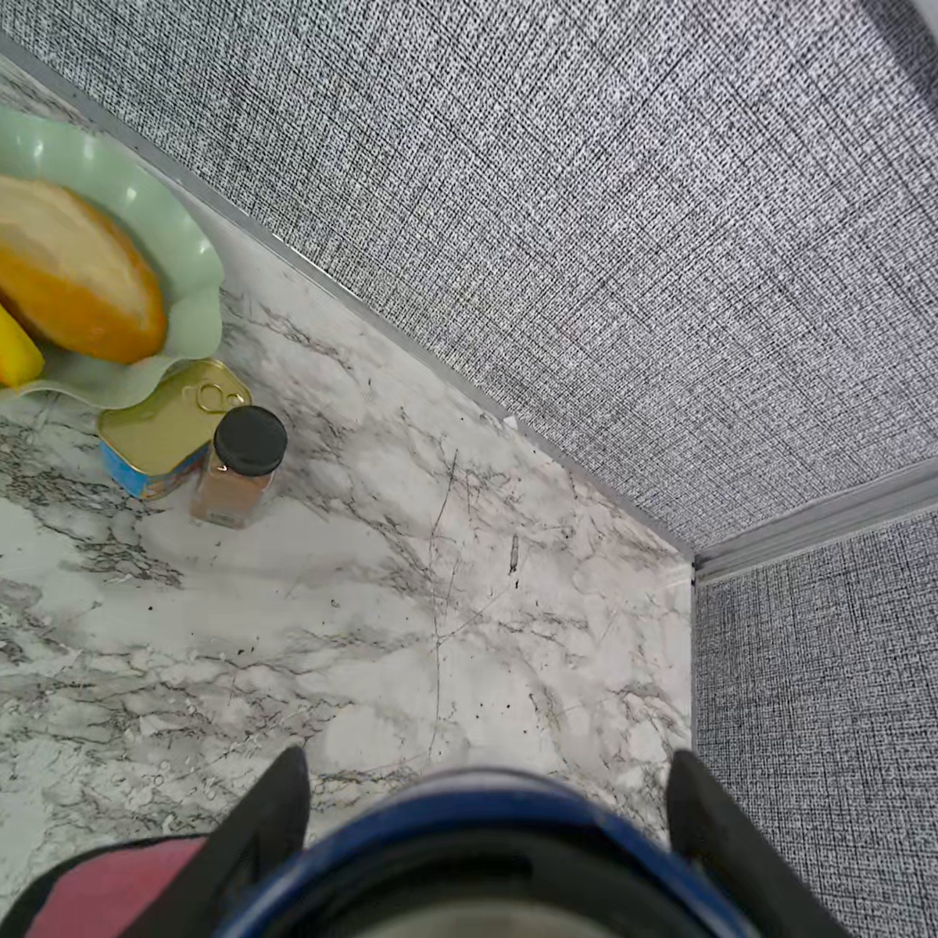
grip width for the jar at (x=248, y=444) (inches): 1.7
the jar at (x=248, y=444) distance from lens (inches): 13.1
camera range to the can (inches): 13.9
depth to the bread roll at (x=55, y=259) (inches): 13.5
